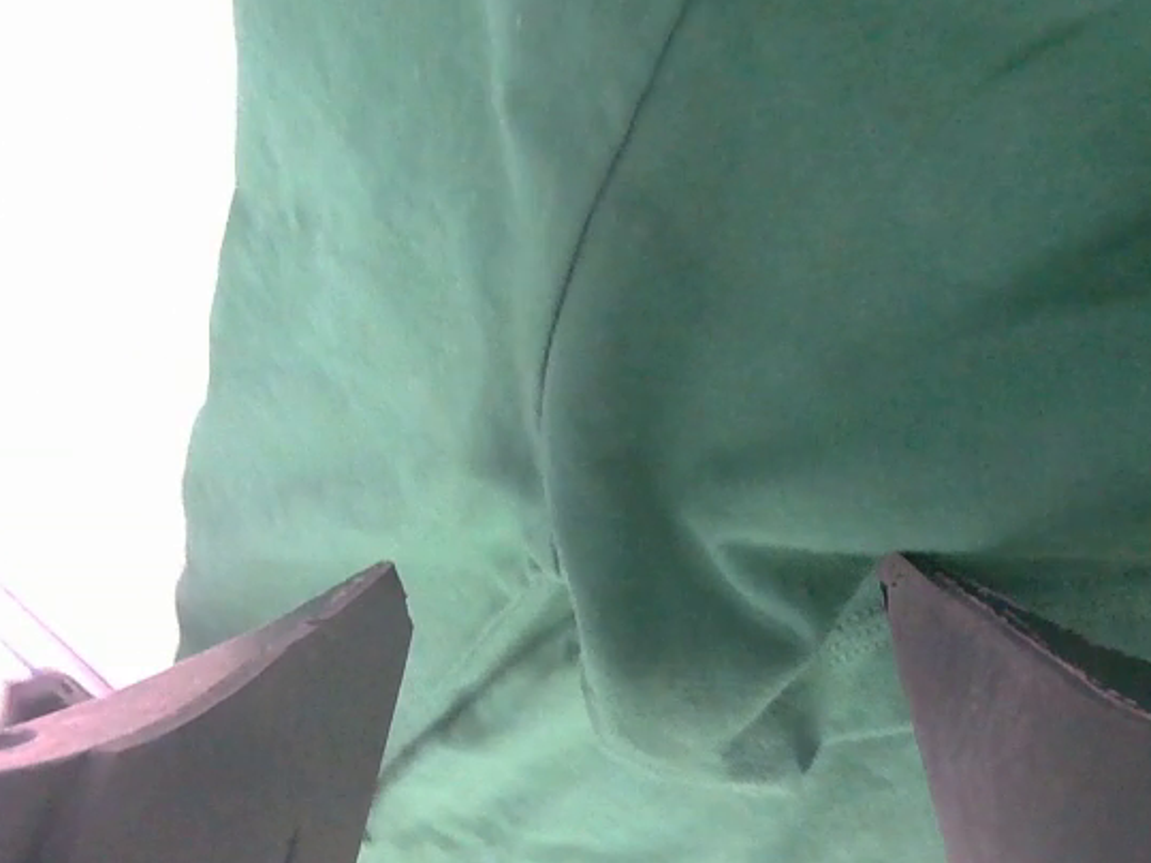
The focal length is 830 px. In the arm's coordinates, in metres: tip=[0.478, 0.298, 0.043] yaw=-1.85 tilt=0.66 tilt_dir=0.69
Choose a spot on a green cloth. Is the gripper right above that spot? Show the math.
Green cloth: pixel (697, 592)
Going straight down, the gripper lands at: (676, 538)
Error right in the picture ≈ 0.005 m
Error up in the picture ≈ -0.011 m
Picture right, in the arm's axes = (cos(yaw), sin(yaw)) = (cos(-1.85), sin(-1.85)) = (-0.276, -0.961)
Picture up, in the arm's axes = (-sin(yaw), cos(yaw)) = (0.961, -0.276)
Move = error right × picture right + error up × picture up = 0.005 × (-0.276, -0.961) + (-0.011) × (0.961, -0.276) = (-0.012, -0.002) m
New position = tip + move = (0.478, 0.298) + (-0.012, -0.002) = (0.466, 0.296) m
Length of the move = √((-0.012)² + (-0.002)²) = 0.012 m
Lined up (within 0.02 m)? 0.012 < 0.02, so yes
